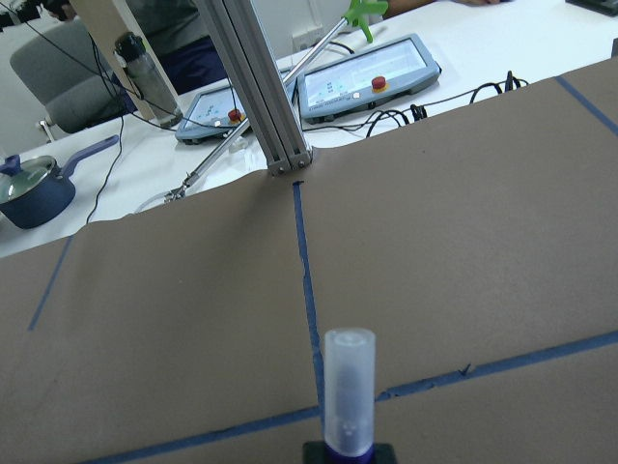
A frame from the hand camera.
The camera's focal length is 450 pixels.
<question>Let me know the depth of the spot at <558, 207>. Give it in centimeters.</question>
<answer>around 47.7 cm</answer>
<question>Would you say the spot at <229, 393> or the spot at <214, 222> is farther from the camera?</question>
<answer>the spot at <214, 222></answer>
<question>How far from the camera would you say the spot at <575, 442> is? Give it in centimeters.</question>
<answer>around 32.5 cm</answer>
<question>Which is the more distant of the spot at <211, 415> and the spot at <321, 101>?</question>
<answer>the spot at <321, 101></answer>
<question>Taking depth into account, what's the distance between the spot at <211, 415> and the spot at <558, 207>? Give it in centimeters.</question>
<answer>around 41.7 cm</answer>
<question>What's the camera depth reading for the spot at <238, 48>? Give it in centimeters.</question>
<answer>around 54.9 cm</answer>
